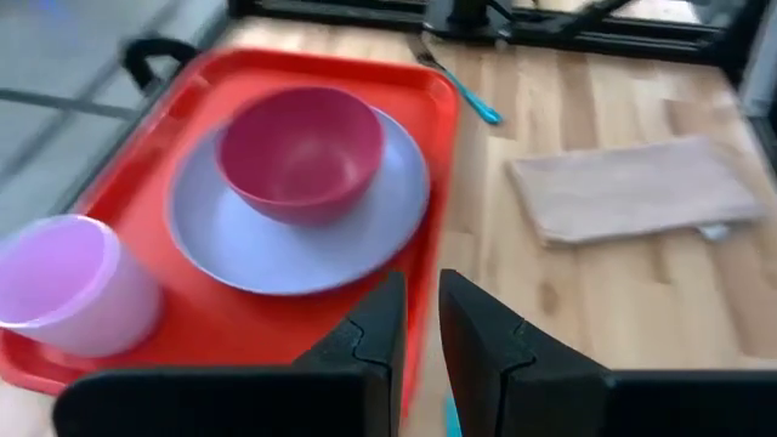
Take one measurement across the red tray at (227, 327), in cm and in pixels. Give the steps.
Real size ≈ 34.8 cm
Edge pixels: (86, 214), (435, 251)
Size in pixels = √((435 - 86)² + (251 - 214)²) = 351 px
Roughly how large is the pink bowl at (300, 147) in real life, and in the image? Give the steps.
Real size ≈ 14.0 cm
Edge pixels: (234, 117), (368, 185)
Size in pixels = √((368 - 234)² + (185 - 117)²) = 150 px
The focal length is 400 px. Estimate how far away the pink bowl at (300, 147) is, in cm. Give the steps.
Depth = focal length × real size / size in pixels = 400 × 14.0 / 150 = 37.3 cm
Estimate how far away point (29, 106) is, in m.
1.85
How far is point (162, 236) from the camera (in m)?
0.39
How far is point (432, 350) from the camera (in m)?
0.33
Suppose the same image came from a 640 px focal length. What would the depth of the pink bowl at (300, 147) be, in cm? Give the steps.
Depth = focal length × real size / size in pixels = 640 × 14.0 / 150 = 59.7 cm
